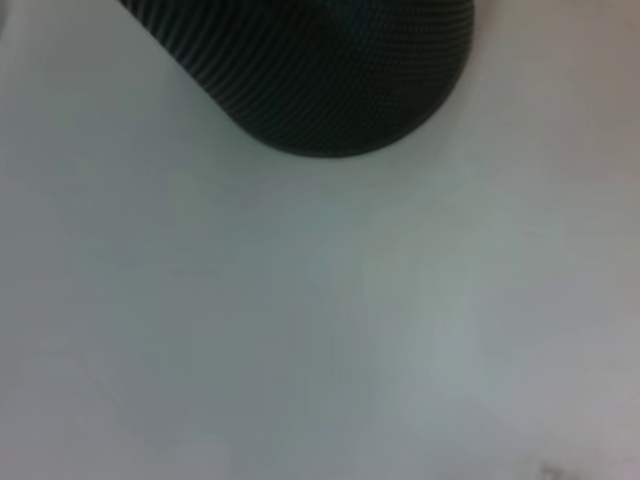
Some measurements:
Input: Report the depth value at the spot at pixel (261, 33). (in mm) Digits only.
Output: 136
Input: Report the depth value at the spot at pixel (545, 144). (in mm) Digits only.
Output: 198
Input: Report the depth value at the spot at pixel (535, 339). (in mm) Digits only.
Output: 190
Input: Report the depth value at the spot at pixel (204, 421). (in mm) Digits only.
Output: 204
Input: Report the depth value at the spot at pixel (158, 393). (in mm) Digits only.
Output: 208
Input: Report the depth value at the spot at pixel (506, 379). (in mm) Digits only.
Output: 190
